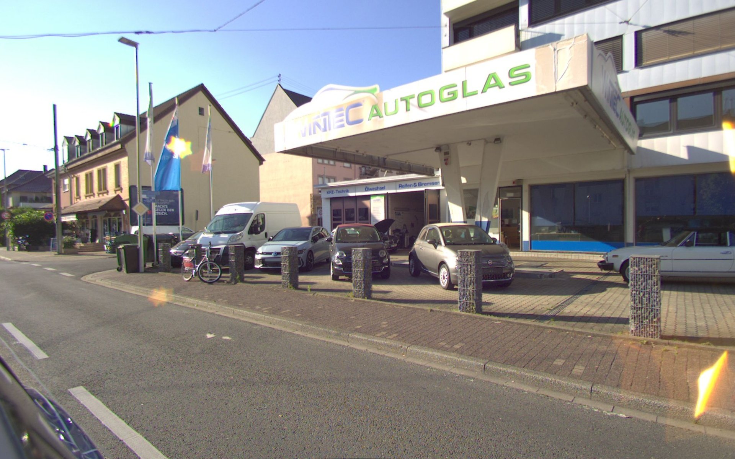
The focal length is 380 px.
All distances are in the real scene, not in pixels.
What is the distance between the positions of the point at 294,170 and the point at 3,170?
25541mm

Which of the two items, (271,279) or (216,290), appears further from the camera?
(271,279)

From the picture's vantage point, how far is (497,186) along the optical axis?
11.6m

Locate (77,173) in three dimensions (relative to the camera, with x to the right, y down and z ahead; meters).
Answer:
(-26.10, -4.95, 35.11)

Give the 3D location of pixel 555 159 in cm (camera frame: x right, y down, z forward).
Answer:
(763, -265, 1503)

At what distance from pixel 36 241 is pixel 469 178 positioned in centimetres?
3813

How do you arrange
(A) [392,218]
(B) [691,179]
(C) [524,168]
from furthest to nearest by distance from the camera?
(A) [392,218] > (C) [524,168] > (B) [691,179]

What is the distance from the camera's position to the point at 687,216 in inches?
516

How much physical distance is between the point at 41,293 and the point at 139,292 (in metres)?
2.77

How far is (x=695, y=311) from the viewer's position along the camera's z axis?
5.80 m

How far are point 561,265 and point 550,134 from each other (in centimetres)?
434

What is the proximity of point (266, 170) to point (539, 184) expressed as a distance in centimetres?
3587

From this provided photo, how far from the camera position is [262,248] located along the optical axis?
1222 cm

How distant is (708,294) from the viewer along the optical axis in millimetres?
7161

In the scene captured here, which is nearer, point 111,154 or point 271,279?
point 271,279

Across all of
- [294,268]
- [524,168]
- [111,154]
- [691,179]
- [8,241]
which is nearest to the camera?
[294,268]

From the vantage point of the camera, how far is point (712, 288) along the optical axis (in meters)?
7.84

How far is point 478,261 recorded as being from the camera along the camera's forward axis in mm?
6067

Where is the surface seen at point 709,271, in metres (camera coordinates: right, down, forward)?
(7.29, 0.89, 8.01)

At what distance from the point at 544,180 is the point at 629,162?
3026 millimetres

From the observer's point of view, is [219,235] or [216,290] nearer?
[216,290]

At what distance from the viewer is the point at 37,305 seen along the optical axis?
843 centimetres

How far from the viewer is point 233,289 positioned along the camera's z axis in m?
9.67
